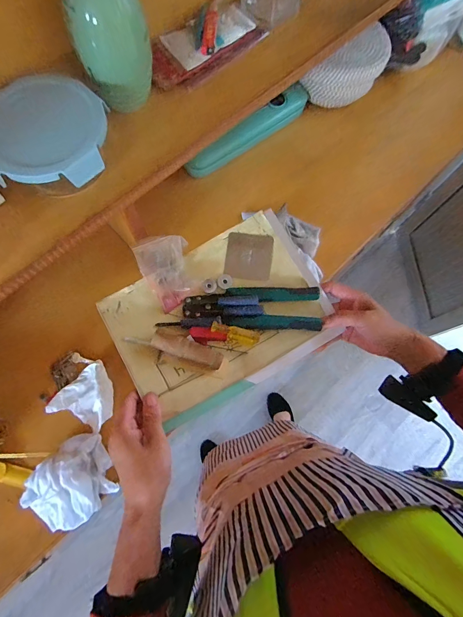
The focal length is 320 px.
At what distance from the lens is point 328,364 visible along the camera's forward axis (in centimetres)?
129.7

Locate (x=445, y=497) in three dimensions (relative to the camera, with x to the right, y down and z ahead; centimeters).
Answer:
(17.4, 15.4, 26.2)

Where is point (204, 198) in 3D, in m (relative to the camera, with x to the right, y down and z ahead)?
(-0.059, -0.236, 0.689)

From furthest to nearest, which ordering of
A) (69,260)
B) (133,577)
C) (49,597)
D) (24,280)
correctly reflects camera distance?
1. (49,597)
2. (69,260)
3. (24,280)
4. (133,577)

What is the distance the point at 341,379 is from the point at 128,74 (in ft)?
3.916

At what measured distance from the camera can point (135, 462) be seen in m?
0.327

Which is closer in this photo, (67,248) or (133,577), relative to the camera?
(133,577)

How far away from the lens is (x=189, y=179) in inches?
26.61

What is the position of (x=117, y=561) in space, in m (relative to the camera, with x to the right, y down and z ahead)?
(-0.107, 0.238, 0.303)

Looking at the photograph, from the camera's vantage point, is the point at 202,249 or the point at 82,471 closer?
the point at 202,249

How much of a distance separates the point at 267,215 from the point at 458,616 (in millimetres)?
420

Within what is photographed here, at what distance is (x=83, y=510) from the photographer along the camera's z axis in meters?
0.497

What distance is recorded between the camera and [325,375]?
130.5 cm

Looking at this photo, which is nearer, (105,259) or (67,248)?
(67,248)

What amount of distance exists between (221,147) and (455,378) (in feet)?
1.949

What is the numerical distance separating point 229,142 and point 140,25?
0.317 m

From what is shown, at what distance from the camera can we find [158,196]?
25.84 inches

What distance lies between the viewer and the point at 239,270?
0.455 metres

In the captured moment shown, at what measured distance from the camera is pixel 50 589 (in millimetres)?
1149

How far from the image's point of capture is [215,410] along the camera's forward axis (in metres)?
1.286

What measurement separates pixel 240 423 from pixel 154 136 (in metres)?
1.098

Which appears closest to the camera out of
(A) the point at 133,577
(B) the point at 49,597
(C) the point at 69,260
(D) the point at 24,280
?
(A) the point at 133,577

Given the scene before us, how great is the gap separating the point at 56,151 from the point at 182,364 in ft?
0.972
